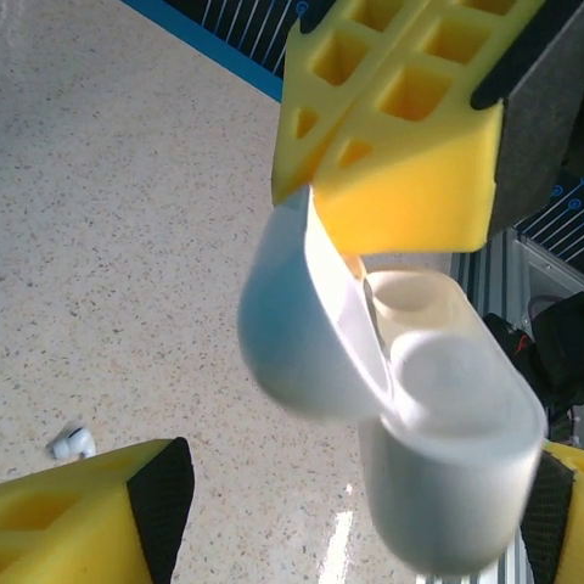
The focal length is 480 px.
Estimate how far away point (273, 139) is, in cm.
56.7
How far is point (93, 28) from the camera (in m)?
0.515
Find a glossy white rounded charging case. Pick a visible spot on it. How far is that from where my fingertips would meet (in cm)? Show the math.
Where the fingertips would meet: pixel (351, 465), depth ≈ 9.3 cm
Glossy white rounded charging case: pixel (409, 392), depth ≈ 7.7 cm
Ahead = object depth − fingertip depth = 7.7 − 9.3 = -1.6 cm
Right of the fingertips ≈ 0.9 cm
Down from the fingertips ≈ -1.8 cm
Distance = √(ahead² + right² + down²) = √((-1.6)² + 0.9² + (-1.8)²) = 2.6 cm
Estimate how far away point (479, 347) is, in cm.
8.3
